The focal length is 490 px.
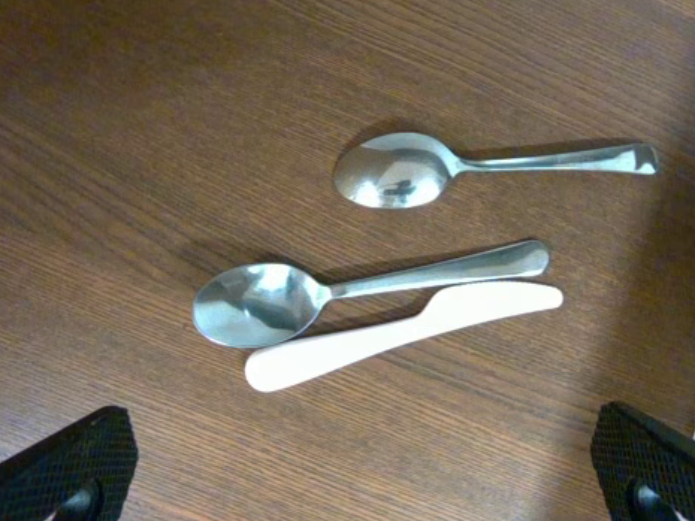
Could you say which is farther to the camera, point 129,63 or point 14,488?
point 129,63

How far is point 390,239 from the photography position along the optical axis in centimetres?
26.4

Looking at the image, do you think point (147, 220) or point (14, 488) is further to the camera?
point (147, 220)

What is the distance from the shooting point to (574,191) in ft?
0.90

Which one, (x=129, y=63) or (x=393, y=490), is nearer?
(x=393, y=490)

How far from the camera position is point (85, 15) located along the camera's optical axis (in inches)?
10.69

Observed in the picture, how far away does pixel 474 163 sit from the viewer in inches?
10.67

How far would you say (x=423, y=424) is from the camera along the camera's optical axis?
0.25 meters

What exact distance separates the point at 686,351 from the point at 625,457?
233 mm

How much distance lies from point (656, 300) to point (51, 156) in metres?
0.34

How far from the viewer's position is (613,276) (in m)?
0.27

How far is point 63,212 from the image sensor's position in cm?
25.7

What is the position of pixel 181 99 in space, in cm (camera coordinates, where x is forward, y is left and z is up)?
(26.8, 9.0, 8.8)

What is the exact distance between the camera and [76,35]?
0.885ft

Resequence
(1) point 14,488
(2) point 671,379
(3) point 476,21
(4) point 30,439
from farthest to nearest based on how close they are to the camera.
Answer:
(3) point 476,21 → (2) point 671,379 → (4) point 30,439 → (1) point 14,488

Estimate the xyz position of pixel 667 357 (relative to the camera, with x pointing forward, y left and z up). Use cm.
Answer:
(26.5, -18.1, -5.5)

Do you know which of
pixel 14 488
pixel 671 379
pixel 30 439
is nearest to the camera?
pixel 14 488

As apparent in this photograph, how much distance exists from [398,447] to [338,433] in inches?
1.25

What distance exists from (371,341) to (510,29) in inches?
7.99

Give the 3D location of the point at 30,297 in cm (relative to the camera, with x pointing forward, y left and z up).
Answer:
(25.0, 16.0, -1.9)

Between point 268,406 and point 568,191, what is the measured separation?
0.671ft

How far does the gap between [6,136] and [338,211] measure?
178 millimetres

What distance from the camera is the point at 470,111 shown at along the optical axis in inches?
10.90
